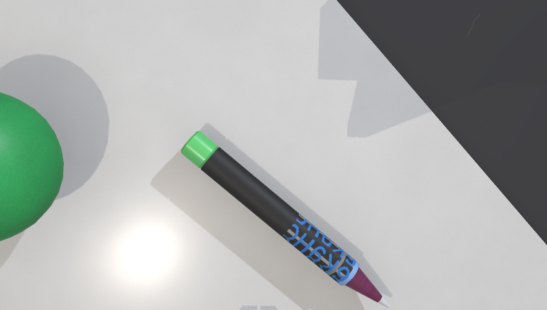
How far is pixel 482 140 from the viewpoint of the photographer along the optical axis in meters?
0.22

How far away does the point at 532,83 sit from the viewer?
0.714 ft

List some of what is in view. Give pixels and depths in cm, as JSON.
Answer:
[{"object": "marker", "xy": [278, 215], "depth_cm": 21.0}]

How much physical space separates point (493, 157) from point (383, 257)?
0.246 feet

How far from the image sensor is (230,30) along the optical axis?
214 millimetres

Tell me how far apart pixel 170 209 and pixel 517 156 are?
0.582ft

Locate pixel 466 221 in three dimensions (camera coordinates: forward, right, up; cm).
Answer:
(22.3, 9.8, -3.4)

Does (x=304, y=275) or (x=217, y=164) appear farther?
(x=304, y=275)

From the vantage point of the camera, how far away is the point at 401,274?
227 mm

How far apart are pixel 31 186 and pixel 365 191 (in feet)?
0.49

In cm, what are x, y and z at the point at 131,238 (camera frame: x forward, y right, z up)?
(22.6, -7.3, -4.3)

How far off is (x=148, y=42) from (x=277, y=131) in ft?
0.25

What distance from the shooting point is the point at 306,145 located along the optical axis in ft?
0.72

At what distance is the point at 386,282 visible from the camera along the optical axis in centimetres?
22.7

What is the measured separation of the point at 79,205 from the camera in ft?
0.74

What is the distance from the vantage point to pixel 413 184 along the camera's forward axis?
0.22 meters
